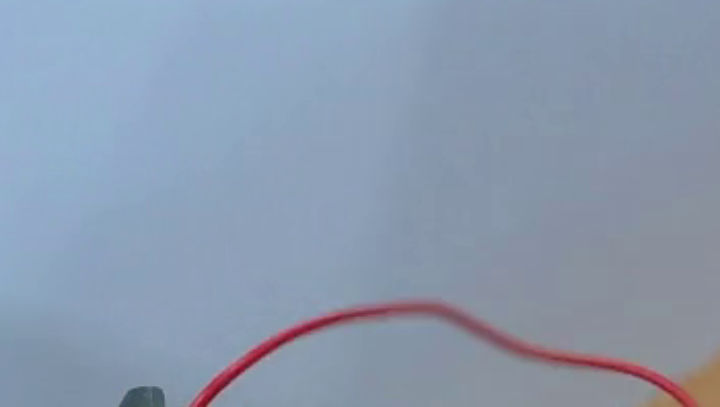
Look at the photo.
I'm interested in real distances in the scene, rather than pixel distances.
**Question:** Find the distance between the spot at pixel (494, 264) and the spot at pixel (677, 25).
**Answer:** 24.5 centimetres

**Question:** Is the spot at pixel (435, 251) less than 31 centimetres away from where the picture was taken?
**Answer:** nope

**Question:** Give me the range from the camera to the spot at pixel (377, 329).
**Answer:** 77.2 centimetres

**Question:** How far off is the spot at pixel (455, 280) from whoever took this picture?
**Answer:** 79.1 centimetres

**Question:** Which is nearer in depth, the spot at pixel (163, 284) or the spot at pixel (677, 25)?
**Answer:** the spot at pixel (163, 284)

